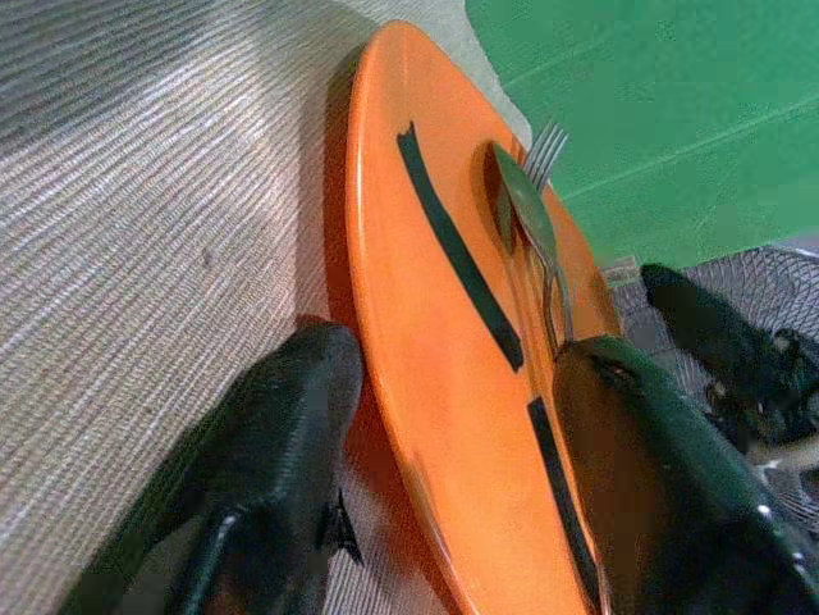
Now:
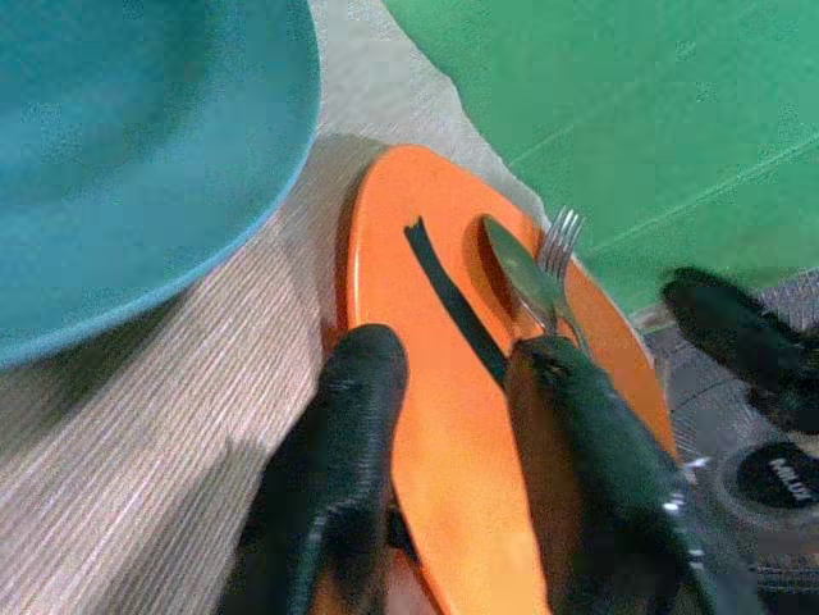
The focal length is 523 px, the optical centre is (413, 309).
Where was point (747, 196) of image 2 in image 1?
[734, 150]
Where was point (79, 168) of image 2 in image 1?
out of view
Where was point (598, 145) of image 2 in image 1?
[597, 75]
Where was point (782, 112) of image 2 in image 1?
[786, 61]
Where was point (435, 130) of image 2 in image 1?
[438, 22]
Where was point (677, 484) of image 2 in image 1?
on the gripper
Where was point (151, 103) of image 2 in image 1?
out of view
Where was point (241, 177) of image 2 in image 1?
out of view
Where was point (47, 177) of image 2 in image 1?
out of view
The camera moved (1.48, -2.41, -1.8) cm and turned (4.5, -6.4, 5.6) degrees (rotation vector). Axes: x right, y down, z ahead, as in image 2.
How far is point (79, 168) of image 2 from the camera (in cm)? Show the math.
In image 1: out of view, so can't triangulate
Depth ≈ 9.9 cm
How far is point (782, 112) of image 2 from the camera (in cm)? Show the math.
In image 1: (786, 61)
Lens distortion: small
Corrected for the turn = (786, 61) rotated by (-4.5, 6.4, -5.6) degrees = (839, 51)
Parallax in y = 51 − 112 = -61 px
Pixels from centre = 51 − 309 = -258 px
Depth = (focal length × move down − pixels from centre × move ahead) / parallax = (523 × (-2.41) − (-258) × (-1.8)) / (-61) = (-1260.43 − 464.4) / (-61) = -1724.83 / (-61) = 28.3 cm
